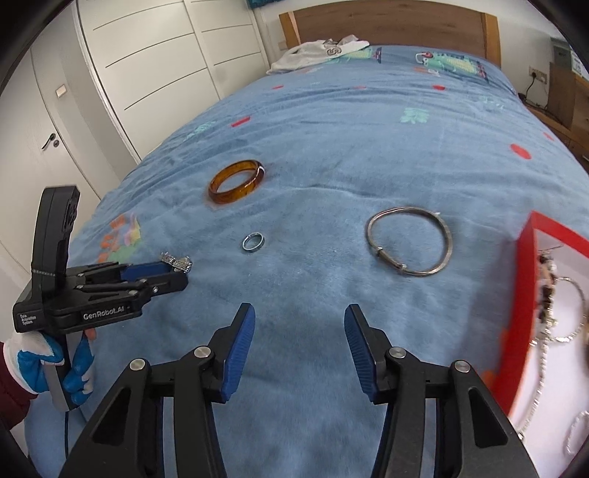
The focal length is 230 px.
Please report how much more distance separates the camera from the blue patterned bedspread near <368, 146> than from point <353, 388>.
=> 142mm
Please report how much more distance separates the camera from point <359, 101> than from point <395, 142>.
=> 129mm
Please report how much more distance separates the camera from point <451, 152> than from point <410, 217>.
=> 47mm
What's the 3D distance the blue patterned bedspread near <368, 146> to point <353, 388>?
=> 256mm
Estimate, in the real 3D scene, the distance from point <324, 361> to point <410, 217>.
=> 132mm
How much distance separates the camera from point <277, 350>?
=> 134mm
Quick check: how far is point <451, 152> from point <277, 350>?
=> 293mm
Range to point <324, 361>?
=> 122mm
